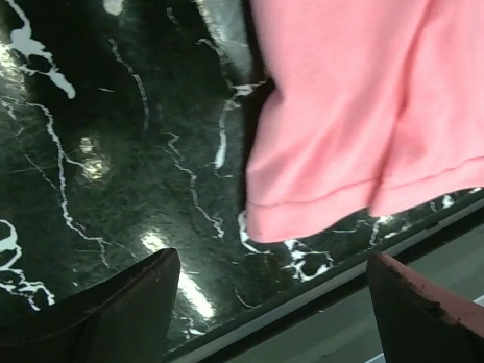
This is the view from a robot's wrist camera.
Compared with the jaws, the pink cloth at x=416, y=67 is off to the right.
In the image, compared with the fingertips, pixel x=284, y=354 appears lower.
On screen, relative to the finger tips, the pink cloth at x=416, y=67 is higher.
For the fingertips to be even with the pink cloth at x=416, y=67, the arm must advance 88 mm.
